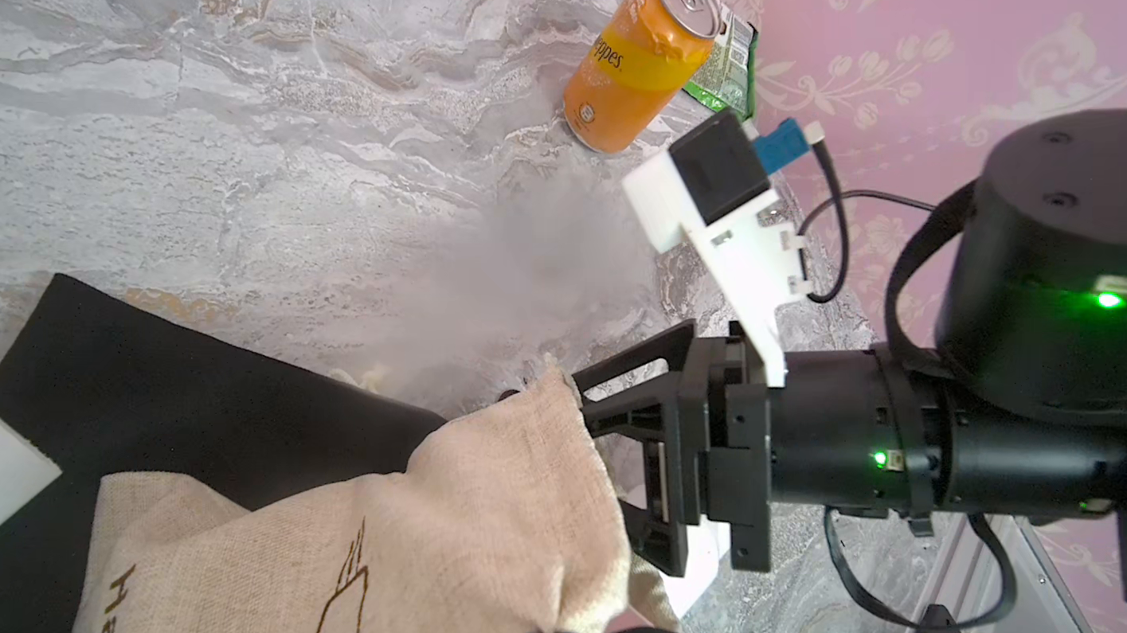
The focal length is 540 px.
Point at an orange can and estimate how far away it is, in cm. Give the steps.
Location: (655, 43)
Endpoints: (605, 28), (677, 91)
Apparent size = √((677 − 605)² + (91 − 28)²) = 96 px
Physical size ≈ 6.1 cm
Distance = focal length × physical size / apparent size = 540 × 6.1 / 96 = 34.3 cm
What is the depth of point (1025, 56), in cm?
44.9
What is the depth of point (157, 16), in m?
0.293
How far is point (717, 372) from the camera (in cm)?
19.7
